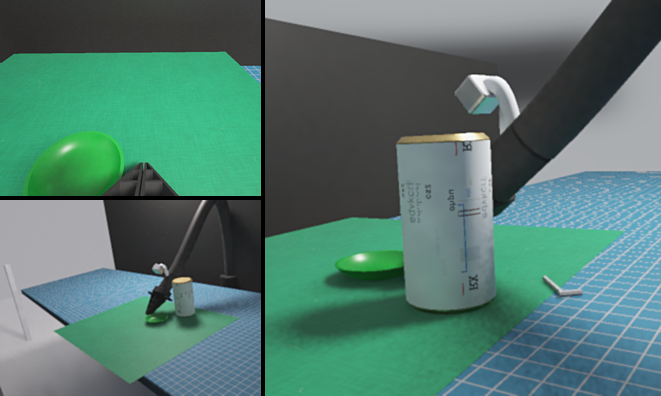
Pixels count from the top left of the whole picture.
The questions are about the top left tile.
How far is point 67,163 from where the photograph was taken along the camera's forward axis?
0.158 m

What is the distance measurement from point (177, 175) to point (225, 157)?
5.5cm

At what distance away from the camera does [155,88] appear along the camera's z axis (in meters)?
0.246

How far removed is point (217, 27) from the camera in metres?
0.512

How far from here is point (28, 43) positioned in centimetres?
63.1

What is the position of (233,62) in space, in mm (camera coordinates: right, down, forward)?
(219, -76, 300)

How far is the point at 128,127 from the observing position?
0.189 m

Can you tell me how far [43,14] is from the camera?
558 millimetres

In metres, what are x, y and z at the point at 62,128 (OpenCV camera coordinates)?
(-0.077, 0.035, 0.198)

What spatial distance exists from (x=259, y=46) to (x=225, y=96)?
0.510 meters

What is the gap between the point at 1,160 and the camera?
172 millimetres

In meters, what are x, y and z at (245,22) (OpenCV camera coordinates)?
(0.400, -0.265, 0.488)

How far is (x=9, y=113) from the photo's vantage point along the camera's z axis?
8.82 inches

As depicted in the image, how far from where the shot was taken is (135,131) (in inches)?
7.23
